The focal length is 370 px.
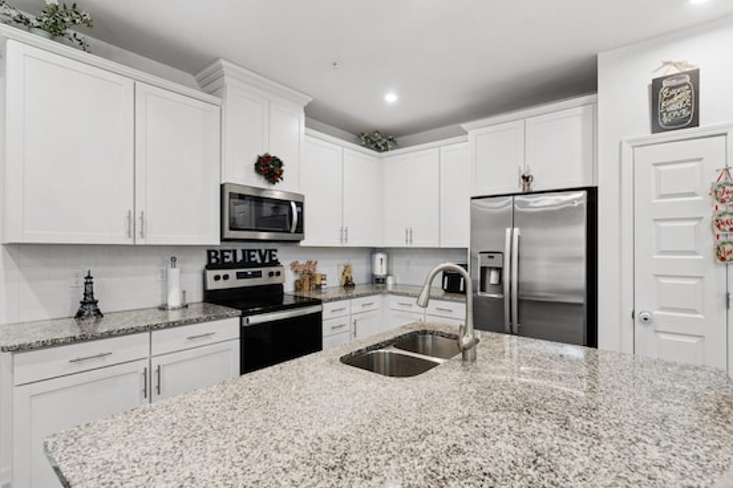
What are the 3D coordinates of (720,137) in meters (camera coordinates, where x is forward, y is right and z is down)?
(2.16, 2.07, -0.62)

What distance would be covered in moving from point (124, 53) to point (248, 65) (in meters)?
0.81

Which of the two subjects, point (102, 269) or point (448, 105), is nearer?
point (102, 269)

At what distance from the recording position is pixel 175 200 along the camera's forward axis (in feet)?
8.39

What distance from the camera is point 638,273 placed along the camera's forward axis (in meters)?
2.39

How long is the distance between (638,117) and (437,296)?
201 cm

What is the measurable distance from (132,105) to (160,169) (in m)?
0.40

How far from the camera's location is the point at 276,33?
95.9 inches

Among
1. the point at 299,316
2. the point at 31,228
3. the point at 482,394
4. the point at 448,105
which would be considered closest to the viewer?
the point at 482,394

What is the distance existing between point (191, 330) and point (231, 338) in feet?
0.87

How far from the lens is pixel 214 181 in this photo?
2.75 m

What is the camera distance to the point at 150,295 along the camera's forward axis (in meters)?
2.68

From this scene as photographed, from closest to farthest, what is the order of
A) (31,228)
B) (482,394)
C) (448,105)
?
(482,394) < (31,228) < (448,105)

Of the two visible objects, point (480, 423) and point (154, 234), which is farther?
point (154, 234)

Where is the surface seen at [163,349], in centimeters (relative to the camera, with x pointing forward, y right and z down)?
(217, -116, 61)

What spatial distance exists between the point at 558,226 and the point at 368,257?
2.33m

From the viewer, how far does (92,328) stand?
6.65 ft

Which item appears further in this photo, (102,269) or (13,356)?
(102,269)

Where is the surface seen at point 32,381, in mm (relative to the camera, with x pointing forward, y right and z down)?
(1751, -1537, 636)

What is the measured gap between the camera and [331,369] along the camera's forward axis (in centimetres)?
132

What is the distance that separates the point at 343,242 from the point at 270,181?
1.05 m

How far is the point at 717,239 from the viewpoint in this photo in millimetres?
2128

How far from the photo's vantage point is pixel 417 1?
2098mm
